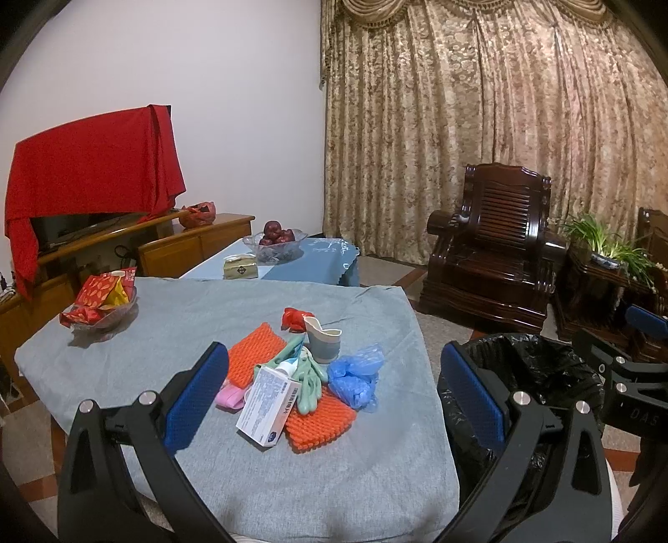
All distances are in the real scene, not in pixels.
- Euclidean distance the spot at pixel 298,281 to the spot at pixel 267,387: 19.9in.
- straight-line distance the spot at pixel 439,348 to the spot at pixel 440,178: 60.2in.
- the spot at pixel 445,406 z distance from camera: 12.3in.
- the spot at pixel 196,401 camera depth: 3.0in.
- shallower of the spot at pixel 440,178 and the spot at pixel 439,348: The spot at pixel 439,348.
